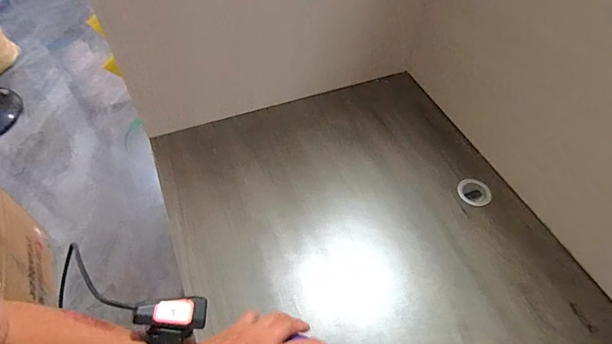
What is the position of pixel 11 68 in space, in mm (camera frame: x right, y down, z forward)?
(-1474, -517, 1947)

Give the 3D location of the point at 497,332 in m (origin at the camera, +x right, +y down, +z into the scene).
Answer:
(0.269, 0.225, 0.546)

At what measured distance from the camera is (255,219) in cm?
65.7

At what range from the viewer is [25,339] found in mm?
329

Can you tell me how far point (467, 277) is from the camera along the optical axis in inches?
23.42

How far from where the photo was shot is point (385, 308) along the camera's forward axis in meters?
0.567

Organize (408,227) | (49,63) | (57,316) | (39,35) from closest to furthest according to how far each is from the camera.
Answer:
1. (57,316)
2. (408,227)
3. (49,63)
4. (39,35)

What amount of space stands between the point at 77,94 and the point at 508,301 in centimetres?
203.5

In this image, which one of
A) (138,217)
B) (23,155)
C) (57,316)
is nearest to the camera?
(57,316)

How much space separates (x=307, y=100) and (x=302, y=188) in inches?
8.69

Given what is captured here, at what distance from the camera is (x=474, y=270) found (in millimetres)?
601

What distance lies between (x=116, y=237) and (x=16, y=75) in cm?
115.9

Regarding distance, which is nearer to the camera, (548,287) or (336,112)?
(548,287)

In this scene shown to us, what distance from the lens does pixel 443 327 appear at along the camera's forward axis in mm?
550

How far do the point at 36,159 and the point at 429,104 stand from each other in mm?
1665

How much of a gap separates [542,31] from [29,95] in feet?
6.960

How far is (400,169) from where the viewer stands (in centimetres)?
71.5

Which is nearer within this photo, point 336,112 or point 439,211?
point 439,211

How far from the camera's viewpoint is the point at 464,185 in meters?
0.697

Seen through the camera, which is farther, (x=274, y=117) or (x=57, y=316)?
(x=274, y=117)

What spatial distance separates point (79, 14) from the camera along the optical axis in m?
2.342

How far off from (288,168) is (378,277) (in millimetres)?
256

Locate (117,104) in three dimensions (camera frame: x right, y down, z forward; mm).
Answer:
(-905, -325, 1870)
